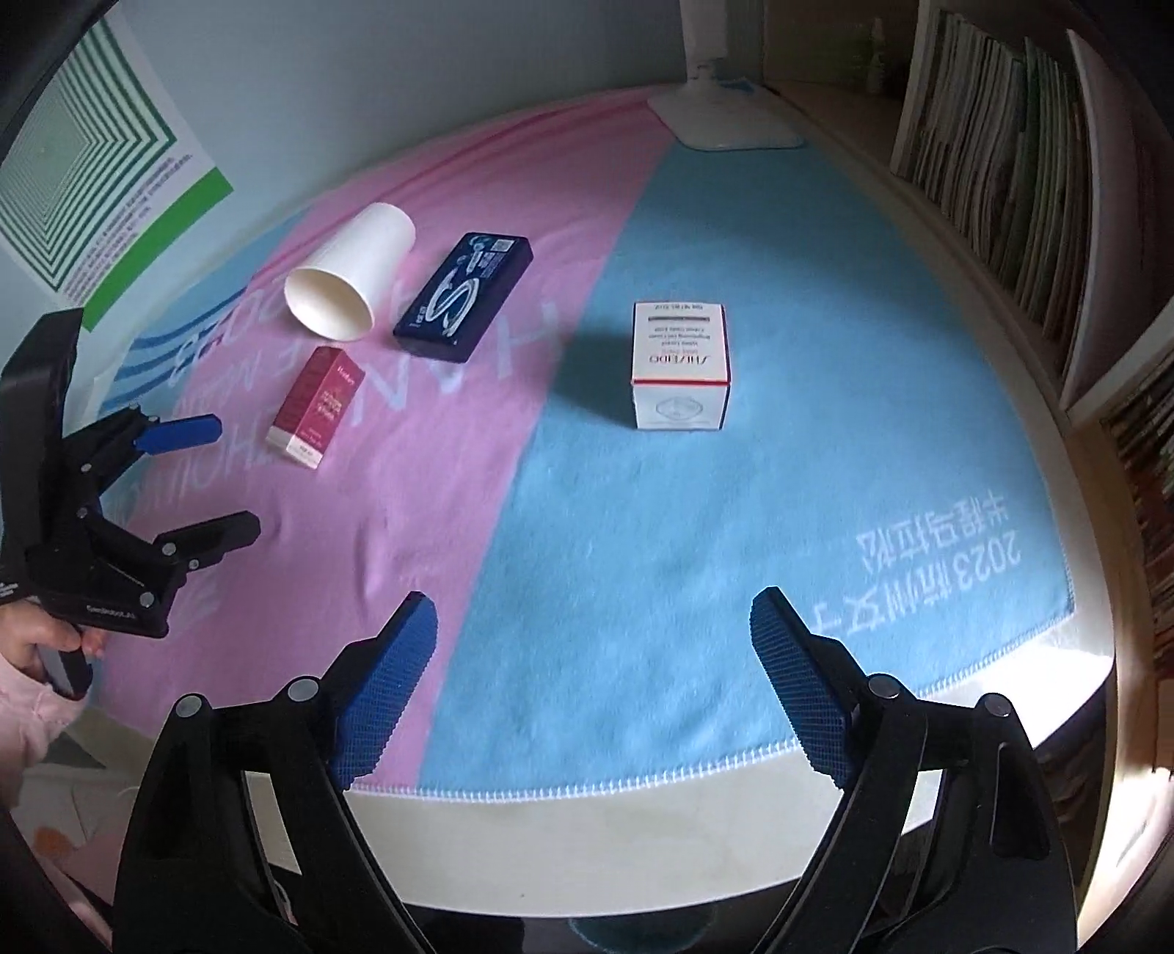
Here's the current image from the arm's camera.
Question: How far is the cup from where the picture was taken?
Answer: 212 mm.

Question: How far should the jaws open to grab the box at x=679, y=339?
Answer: 39 mm.

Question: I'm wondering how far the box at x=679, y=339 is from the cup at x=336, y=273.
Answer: 199 mm.

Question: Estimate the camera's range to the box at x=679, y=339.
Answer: 175 mm.

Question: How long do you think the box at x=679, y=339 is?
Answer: 56 mm.

